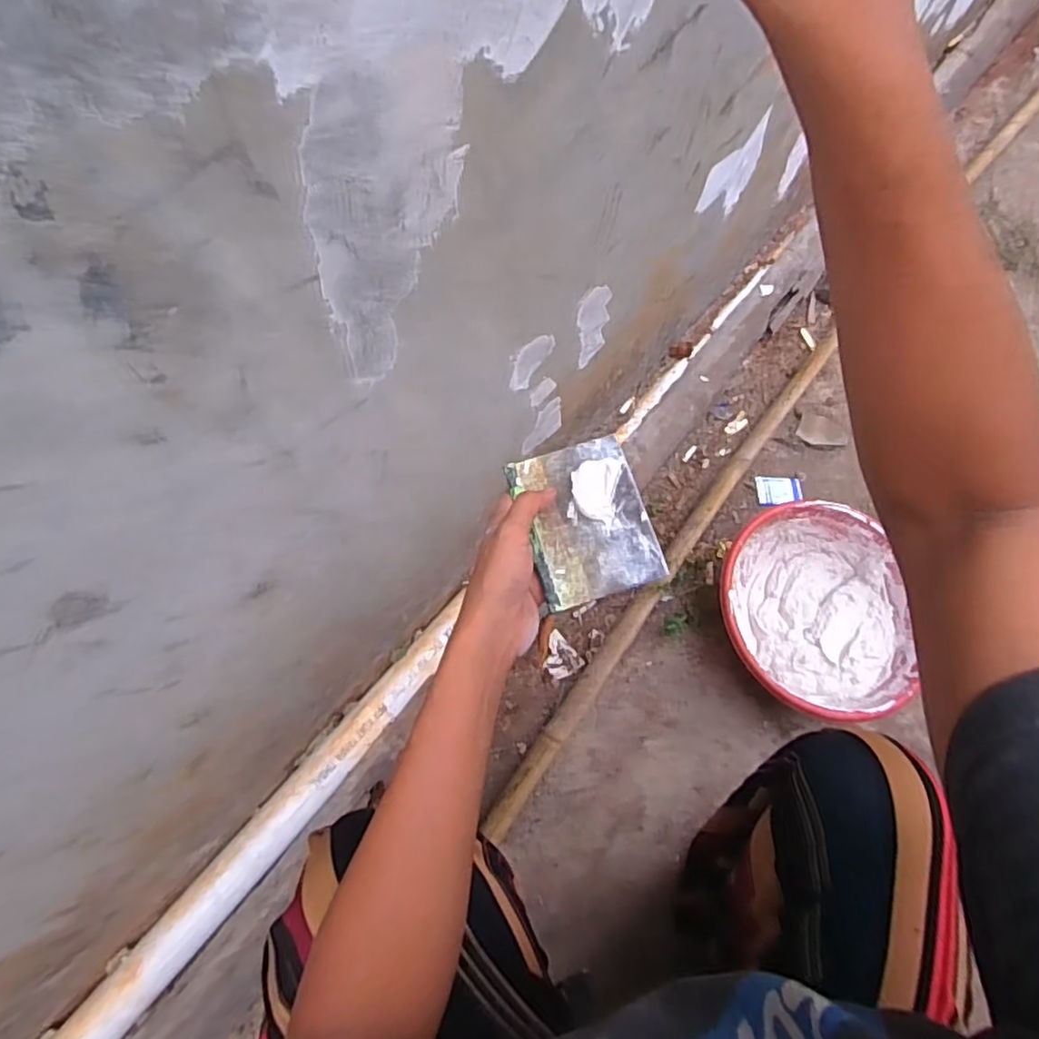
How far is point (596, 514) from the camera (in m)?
0.47
